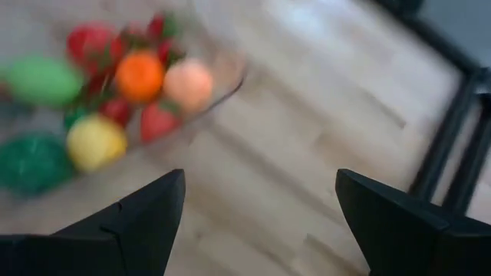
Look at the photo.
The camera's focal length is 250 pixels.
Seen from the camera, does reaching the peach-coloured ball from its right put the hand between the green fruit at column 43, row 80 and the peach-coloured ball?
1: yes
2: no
2

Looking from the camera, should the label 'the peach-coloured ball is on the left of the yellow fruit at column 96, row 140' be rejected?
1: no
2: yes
2

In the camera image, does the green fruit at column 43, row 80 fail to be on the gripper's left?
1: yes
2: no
2

